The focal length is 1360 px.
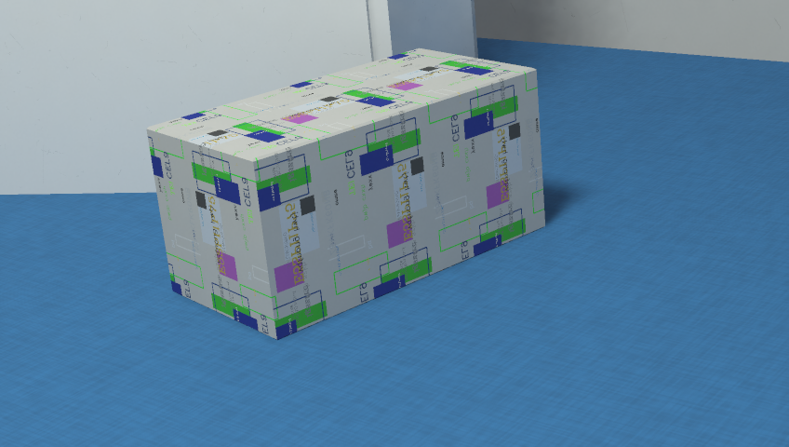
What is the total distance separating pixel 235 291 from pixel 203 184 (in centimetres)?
4.0

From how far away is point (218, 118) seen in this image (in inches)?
19.62

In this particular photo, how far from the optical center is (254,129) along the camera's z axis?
0.48 metres

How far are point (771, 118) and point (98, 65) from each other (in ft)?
1.05

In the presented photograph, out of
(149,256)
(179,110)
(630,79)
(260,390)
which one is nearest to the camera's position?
(260,390)

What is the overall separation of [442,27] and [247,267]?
10.51 inches

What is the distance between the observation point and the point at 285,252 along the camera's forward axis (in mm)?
464

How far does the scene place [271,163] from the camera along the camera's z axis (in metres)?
0.45

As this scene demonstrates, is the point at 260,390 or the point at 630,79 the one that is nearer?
the point at 260,390

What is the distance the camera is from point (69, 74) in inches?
24.62

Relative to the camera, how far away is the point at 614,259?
511 millimetres

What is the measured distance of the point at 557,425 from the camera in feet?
1.31

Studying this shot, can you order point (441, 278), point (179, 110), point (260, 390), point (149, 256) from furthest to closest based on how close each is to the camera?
point (179, 110)
point (149, 256)
point (441, 278)
point (260, 390)

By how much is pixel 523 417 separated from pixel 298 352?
3.61 inches

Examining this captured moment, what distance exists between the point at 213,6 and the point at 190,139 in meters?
0.14

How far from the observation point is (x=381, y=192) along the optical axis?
48.7 centimetres

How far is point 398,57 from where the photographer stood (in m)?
0.56

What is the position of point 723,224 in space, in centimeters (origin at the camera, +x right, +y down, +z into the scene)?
(12.9, 0.1, 53.4)

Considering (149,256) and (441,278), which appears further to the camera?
(149,256)

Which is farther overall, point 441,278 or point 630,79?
point 630,79

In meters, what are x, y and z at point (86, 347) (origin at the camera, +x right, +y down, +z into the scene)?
(-0.108, 0.044, 0.480)

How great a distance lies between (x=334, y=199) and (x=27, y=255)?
6.63 inches

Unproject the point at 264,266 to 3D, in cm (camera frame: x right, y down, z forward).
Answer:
(-4.4, 1.5, 46.2)
